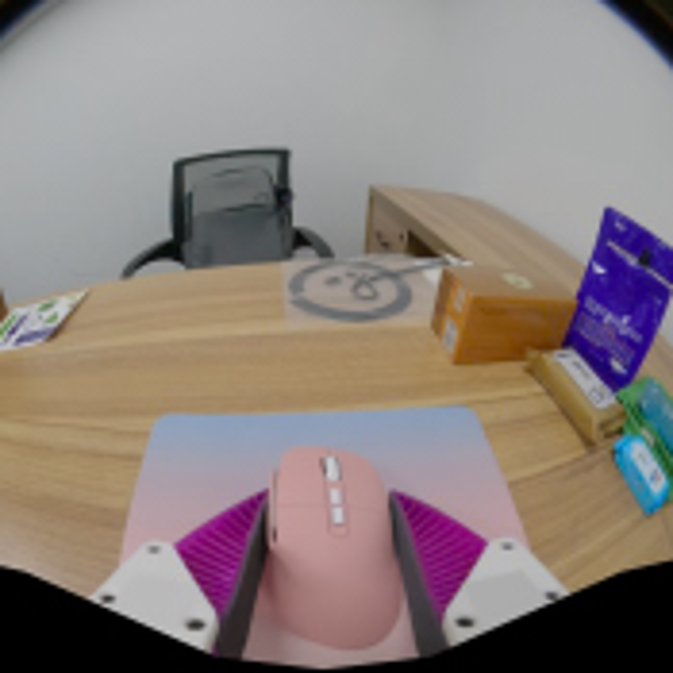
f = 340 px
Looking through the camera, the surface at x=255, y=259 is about 97.0 centimeters away.
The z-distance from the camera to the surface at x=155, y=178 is 133.4 centimeters.
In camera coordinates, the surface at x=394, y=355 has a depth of 32.7 centimeters.
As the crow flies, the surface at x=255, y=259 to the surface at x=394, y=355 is 75.0 centimeters.
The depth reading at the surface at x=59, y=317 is 37.2 centimeters.
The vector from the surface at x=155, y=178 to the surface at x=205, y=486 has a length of 164.0 centimeters.
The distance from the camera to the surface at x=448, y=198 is 114.7 centimeters.
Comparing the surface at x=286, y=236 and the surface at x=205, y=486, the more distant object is the surface at x=286, y=236.
